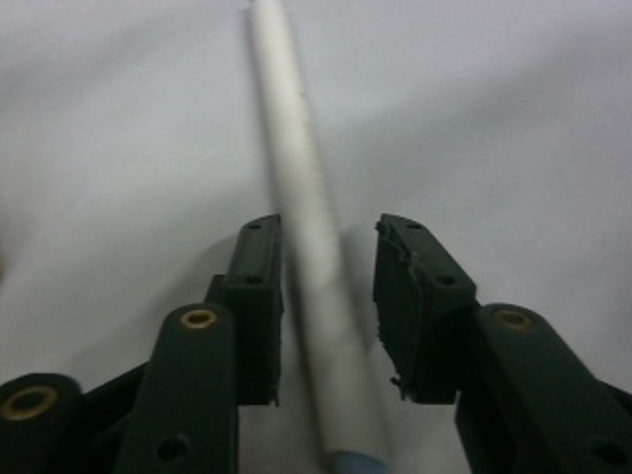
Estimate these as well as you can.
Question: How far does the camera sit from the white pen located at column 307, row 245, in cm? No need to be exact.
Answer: 10

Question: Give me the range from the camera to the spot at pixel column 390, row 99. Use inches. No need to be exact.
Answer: 6

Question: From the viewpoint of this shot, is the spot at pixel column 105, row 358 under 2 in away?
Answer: No

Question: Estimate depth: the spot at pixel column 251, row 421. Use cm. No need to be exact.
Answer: 10

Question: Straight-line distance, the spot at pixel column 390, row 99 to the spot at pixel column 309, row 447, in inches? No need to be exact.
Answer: 4

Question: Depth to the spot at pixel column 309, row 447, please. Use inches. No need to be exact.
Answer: 4

